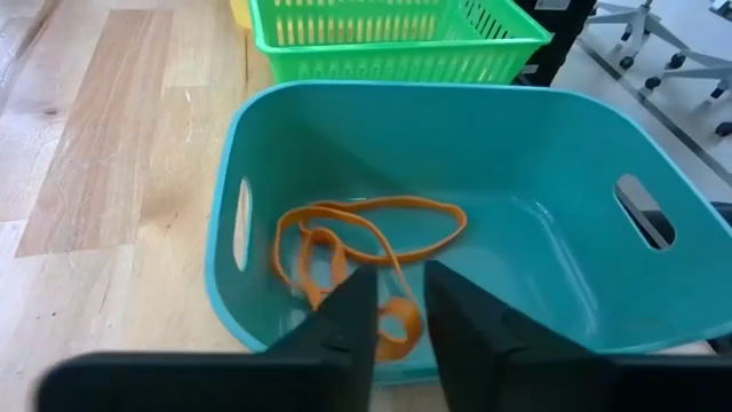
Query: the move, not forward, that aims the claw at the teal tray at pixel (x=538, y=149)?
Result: right: 6.4 cm; up: 2.5 cm
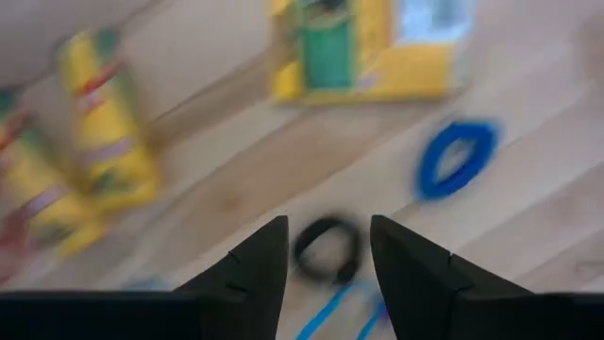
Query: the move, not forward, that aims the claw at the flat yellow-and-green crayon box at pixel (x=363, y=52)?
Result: right: 2.3 cm; up: 6.0 cm
